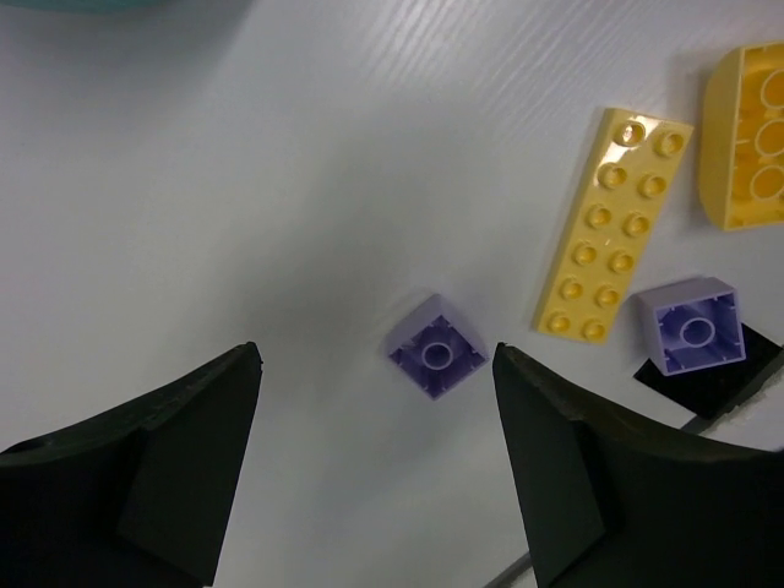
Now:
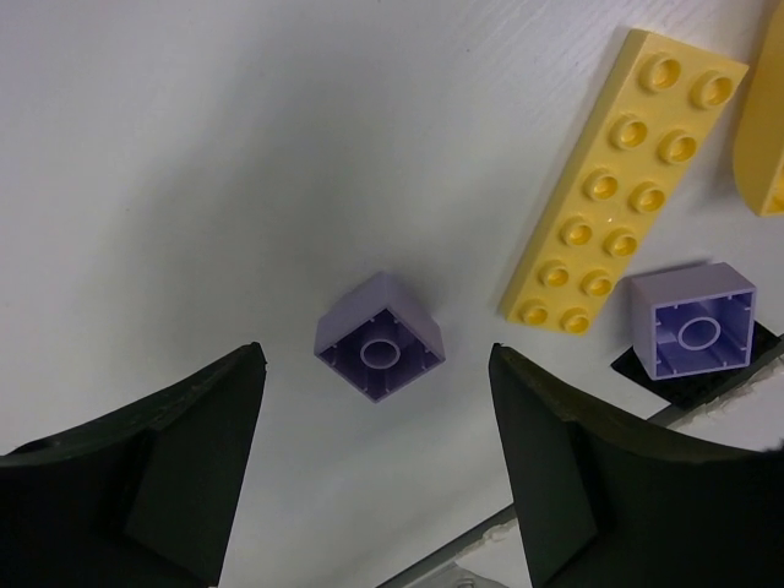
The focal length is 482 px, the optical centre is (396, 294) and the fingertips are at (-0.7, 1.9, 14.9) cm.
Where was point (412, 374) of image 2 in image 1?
[463, 373]
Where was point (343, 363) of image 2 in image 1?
[408, 363]
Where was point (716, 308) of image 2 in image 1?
[709, 313]
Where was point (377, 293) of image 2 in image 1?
[433, 304]
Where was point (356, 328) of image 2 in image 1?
[418, 332]
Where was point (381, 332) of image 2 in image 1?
[438, 336]
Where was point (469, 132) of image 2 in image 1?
[497, 185]
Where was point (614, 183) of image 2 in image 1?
[608, 214]
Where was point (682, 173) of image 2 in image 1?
[660, 205]
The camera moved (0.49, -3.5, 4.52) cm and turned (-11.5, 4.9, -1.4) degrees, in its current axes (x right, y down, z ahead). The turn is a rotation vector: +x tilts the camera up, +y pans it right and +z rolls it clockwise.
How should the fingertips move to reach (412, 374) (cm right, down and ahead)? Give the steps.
Match in image 1: (463, 373)
Lens distortion: small
Corrected for the turn = (463, 373) rotated by (11.5, -4.9, 1.4) degrees = (420, 276)
Disparity in y = 276 - 374 = -98 px
Pixels from centre = 276 - 294 = -18 px
Depth = (focal length * move down - pixels from centre * move ahead) / disparity = (482 * (-3.5) - (-18) * 4.52) / (-98) = (-1687 - (-81.36)) / (-98) = -1605.64 / (-98) = 16.4 cm
Right of the camera = (x - centre x) * depth / focal length = (412 - 396) * 16.4 / 482 = 0.5 cm
Down from the camera = (y - centre y) * depth / focal length = (374 - 294) * 16.4 / 482 = 2.7 cm
From the fingertips = (right, down, depth) - fingertips = (0.5, 2.7, 16.4) - (-0.7, 1.9, 14.9) = (1.2, 0.8, 1.5) cm
Between the fingers? maybe
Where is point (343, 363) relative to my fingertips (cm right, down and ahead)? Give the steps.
Match in image 1: (408, 363)
Lens distortion: small
Corrected for the turn = (408, 363) rotated by (11.5, -4.9, 1.4) degrees = (366, 266)
Disparity in y = 266 - 363 = -97 px
Pixels from centre = 266 - 294 = -28 px
Depth = (focal length * move down - pixels from centre * move ahead) / disparity = (482 * (-3.5) - (-28) * 4.52) / (-97) = (-1687 - (-126.56)) / (-97) = -1560.44 / (-97) = 16.1 cm
Right of the camera = (x - centre x) * depth / focal length = (343 - 396) * 16.1 / 482 = -1.8 cm
Down from the camera = (y - centre y) * depth / focal length = (363 - 294) * 16.1 / 482 = 2.3 cm
From the fingertips = (right, down, depth) - fingertips = (-1.8, 2.3, 16.1) - (-0.7, 1.9, 14.9) = (-1.1, 0.4, 1.2) cm
Between the fingers? maybe
